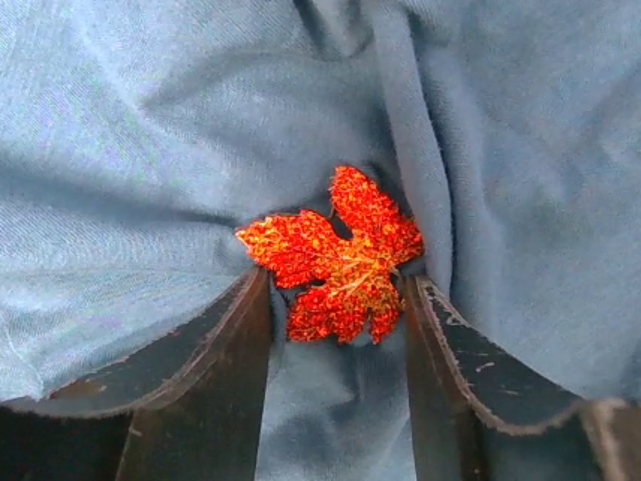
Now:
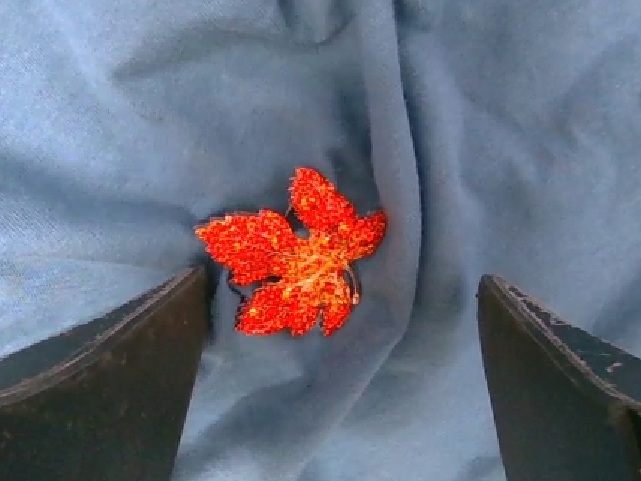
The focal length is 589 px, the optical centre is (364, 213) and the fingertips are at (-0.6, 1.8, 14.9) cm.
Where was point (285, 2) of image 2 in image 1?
[310, 20]
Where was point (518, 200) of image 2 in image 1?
[547, 221]
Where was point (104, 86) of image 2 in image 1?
[138, 114]
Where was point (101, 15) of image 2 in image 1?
[129, 46]
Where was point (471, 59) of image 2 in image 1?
[492, 74]
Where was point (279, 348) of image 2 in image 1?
[323, 359]
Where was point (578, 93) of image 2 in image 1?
[610, 107]
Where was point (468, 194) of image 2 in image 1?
[493, 215]
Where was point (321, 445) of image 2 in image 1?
[375, 470]
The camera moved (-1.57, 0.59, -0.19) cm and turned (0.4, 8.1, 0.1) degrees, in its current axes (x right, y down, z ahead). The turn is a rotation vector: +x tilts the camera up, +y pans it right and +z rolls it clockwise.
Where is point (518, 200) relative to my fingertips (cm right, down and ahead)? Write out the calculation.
Match in image 1: (547, 221)
Lens distortion: small
With the camera's turn undone = (547, 221) rotated by (-0.4, -8.1, -0.1) degrees = (459, 225)
Disparity in x = 459 − 518 = -59 px
Pixels from centre = 459 − 364 = 95 px
Depth = (focal length × move right − pixels from centre × move ahead) ÷ disparity = (589 × (-1.57) − 95 × (-0.19)) ÷ (-59) = (-924.73 − (-18.05)) ÷ (-59) = -906.68 ÷ (-59) = 15.4 cm
Right of the camera = (x − centre x) × depth ÷ focal length = (518 − 364) × 15.4 ÷ 589 = 4.0 cm
Down from the camera = (y − centre y) × depth ÷ focal length = (200 − 213) × 15.4 ÷ 589 = -0.3 cm
Offset = (right, down, depth) − fingertips = (4.0, -0.3, 15.4) − (-0.6, 1.8, 14.9) = (4.6, -2.1, 0.5) cm
Would closing now pinch that exact spot? no
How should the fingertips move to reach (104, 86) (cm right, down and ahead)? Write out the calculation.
Match in image 1: (138, 114)
Lens distortion: small
With the camera's turn undone = (138, 114) rotated by (-0.4, -8.1, -0.1) degrees = (36, 112)
Disparity in x = 36 − 104 = -68 px
Pixels from centre = 36 − 364 = -328 px
Depth = (focal length × move right − pixels from centre × move ahead) ÷ disparity = (589 × (-1.57) − (-328) × (-0.19)) ÷ (-68) = (-924.73 − 62.32) ÷ (-68) = -987.05 ÷ (-68) = 14.5 cm
Right of the camera = (x − centre x) × depth ÷ focal length = (104 − 364) × 14.5 ÷ 589 = -6.4 cm
Down from the camera = (y − centre y) × depth ÷ focal length = (86 − 213) × 14.5 ÷ 589 = -3.1 cm
Offset = (right, down, depth) − fingertips = (-6.4, -3.1, 14.5) − (-0.6, 1.8, 14.9) = (-5.8, -4.9, -0.4) cm
Would closing now pinch that exact spot? no
